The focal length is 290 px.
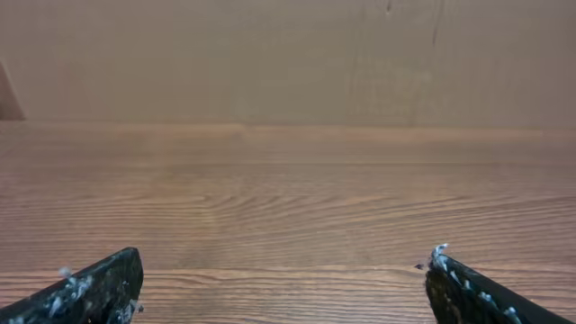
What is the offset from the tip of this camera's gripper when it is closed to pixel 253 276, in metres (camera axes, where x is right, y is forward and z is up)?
(-0.034, 0.191, -0.078)

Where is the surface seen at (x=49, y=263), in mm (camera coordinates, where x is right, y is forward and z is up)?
(-240, 291, -101)

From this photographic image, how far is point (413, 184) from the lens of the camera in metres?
0.437

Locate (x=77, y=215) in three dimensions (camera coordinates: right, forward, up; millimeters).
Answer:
(-256, 351, -64)

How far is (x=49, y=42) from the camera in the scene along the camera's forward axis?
0.516 m

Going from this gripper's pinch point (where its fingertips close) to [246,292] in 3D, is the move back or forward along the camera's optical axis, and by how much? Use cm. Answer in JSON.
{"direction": "forward", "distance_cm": 17.5}

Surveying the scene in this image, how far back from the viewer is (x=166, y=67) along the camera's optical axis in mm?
547

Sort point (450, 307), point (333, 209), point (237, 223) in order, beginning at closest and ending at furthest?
point (450, 307)
point (237, 223)
point (333, 209)

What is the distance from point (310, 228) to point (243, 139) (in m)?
0.253

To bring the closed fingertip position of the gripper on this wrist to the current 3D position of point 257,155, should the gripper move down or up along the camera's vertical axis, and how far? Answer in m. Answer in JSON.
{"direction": "up", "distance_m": 0.047}

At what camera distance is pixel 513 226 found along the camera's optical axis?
1.192 ft

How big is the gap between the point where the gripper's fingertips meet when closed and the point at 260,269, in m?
0.214

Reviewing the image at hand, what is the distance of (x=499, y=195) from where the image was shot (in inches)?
16.53

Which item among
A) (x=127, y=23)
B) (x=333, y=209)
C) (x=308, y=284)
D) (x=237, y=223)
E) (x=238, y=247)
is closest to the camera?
(x=308, y=284)

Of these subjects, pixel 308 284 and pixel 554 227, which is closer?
pixel 308 284

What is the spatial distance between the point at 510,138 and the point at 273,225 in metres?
0.547

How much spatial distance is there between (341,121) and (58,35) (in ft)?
1.798

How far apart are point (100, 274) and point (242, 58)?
20.71 inches

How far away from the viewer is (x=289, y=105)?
23.51 inches

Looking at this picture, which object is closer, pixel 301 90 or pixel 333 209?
pixel 333 209

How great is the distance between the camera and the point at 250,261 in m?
0.303

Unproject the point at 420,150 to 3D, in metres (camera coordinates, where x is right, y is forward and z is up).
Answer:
(0.241, 0.531, 0.022)

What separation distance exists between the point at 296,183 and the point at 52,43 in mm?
505

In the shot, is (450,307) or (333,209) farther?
(333,209)

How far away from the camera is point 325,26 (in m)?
0.530

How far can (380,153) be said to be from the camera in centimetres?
51.5

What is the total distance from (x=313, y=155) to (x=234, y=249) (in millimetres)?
239
